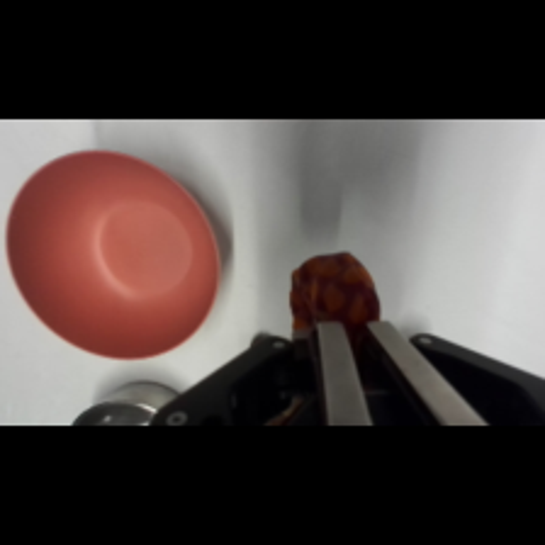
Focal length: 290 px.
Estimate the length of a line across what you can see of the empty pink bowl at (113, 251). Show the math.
True size: about 16.9 cm
Edges: (34, 175), (190, 331)
Size in pixels = sqrt((190 - 34)^2 + (331 - 175)^2) = 221 px
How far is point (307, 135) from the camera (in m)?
0.259
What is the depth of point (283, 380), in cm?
10.9
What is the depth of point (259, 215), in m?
0.279
